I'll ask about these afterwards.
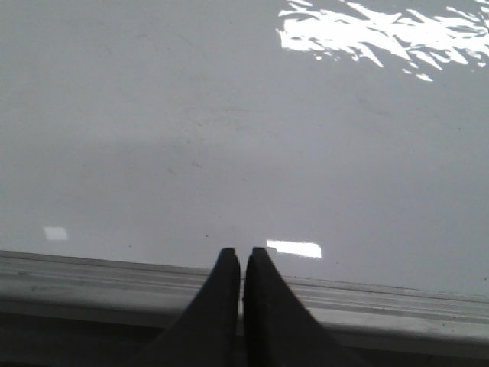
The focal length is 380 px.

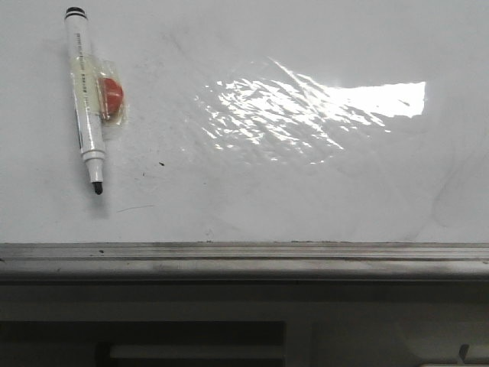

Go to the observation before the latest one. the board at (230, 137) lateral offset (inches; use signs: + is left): 0.2
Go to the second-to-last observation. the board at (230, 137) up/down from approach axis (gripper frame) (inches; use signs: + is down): -0.7
